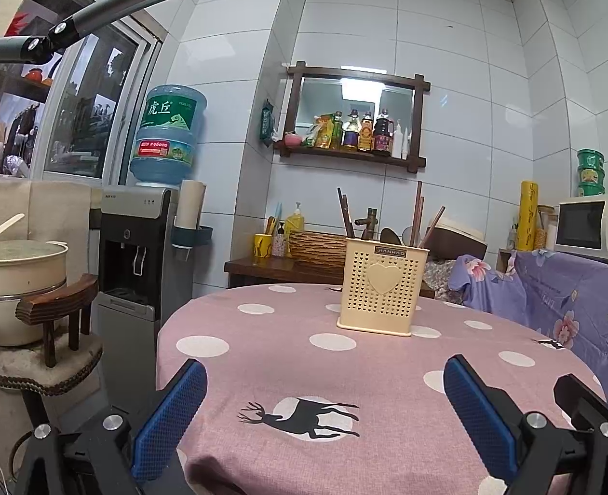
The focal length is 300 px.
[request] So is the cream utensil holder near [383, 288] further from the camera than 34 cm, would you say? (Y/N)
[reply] Y
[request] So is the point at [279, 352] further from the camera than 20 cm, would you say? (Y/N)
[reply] Y
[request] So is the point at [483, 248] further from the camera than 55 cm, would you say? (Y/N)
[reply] Y
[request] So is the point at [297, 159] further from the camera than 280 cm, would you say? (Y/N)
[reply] N
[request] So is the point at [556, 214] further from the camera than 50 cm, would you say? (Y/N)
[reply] Y
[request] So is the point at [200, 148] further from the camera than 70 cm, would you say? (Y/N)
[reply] Y
